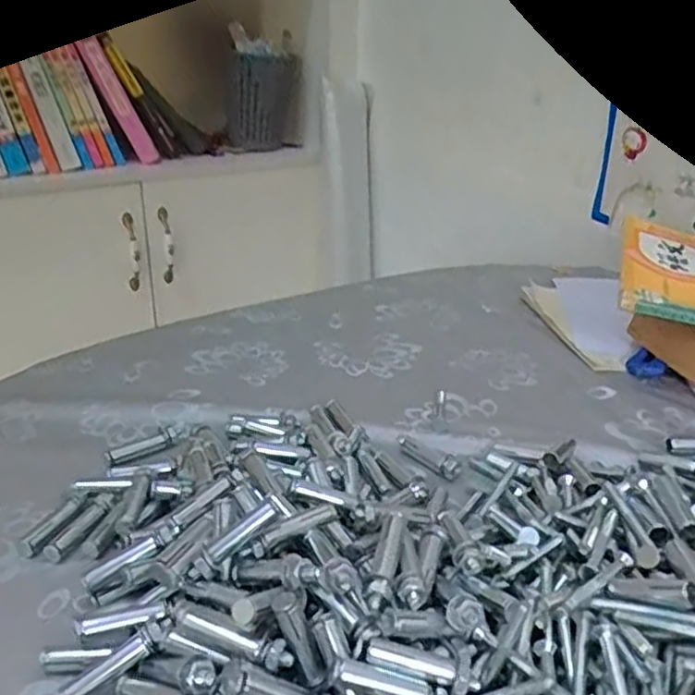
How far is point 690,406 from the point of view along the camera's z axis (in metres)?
0.574

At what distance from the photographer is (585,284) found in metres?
0.823

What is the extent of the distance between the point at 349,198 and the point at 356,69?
0.802 feet

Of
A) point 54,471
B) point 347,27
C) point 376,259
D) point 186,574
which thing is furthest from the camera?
point 376,259

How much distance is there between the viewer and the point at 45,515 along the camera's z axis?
1.417ft

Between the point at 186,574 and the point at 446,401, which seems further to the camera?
the point at 446,401

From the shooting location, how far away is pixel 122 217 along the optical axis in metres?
1.281

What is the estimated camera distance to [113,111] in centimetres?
125.3

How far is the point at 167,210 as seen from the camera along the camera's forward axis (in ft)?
4.311

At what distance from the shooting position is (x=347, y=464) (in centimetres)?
45.3

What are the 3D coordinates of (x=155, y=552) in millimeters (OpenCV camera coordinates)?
(-102, 108, 370)

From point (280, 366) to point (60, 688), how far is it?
349mm

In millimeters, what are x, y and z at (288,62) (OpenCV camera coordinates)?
(-115, -558, 1368)

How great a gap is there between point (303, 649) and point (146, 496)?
16.2 centimetres

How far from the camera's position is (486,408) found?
0.576 meters

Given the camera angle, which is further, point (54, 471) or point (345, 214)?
point (345, 214)

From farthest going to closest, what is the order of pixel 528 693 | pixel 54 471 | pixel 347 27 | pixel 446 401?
pixel 347 27
pixel 446 401
pixel 54 471
pixel 528 693

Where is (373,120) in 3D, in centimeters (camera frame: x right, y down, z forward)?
(5.2, -44.7, 137.7)

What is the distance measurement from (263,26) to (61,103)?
0.597m

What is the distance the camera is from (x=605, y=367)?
0.639 m

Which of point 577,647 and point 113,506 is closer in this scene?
point 577,647

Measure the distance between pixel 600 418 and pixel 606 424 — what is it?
10 millimetres

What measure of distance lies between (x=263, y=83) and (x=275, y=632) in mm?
1240
